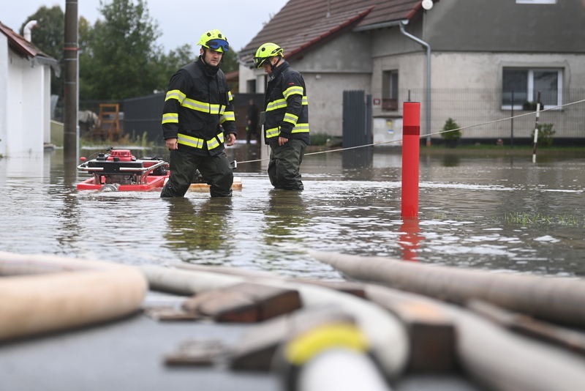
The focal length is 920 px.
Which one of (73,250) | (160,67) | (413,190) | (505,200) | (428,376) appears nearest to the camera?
(428,376)

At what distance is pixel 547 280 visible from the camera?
4230 millimetres

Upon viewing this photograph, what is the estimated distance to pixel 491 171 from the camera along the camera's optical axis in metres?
17.2

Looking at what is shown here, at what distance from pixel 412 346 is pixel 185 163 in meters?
7.02

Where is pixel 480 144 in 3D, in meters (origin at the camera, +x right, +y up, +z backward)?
(6.19, 1.68, -30.30)

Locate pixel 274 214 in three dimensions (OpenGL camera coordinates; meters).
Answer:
(-0.17, -0.18, -8.80)

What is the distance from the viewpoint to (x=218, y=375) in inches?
129

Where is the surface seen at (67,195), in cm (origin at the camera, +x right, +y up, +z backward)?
(-267, 0, -1091)

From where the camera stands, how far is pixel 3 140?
22.7 m

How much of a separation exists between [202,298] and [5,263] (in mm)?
1363

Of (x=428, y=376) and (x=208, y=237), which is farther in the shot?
(x=208, y=237)

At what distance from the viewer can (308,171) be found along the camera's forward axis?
1709 cm

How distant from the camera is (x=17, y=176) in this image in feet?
47.8

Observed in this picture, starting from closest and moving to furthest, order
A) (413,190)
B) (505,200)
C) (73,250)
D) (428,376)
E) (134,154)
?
(428,376), (73,250), (413,190), (505,200), (134,154)

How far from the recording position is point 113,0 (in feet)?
210

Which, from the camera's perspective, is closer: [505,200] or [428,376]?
[428,376]

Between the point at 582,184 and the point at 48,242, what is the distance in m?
9.18

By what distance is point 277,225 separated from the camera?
25.7 feet

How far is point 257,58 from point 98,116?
39.4m

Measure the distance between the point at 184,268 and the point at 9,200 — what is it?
5.51 meters

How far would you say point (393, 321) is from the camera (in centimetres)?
352

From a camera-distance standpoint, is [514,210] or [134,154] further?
[134,154]

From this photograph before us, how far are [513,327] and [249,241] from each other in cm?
355
